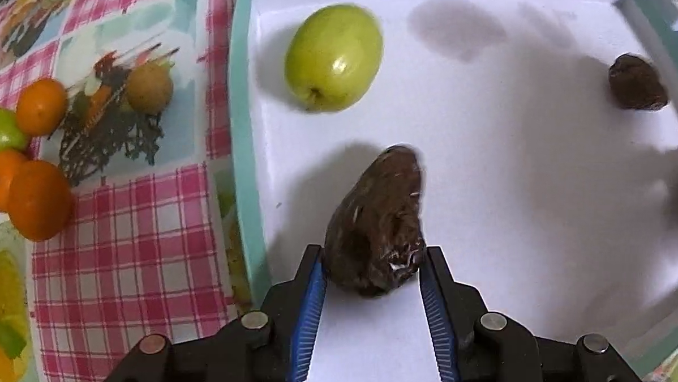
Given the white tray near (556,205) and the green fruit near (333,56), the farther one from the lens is the white tray.
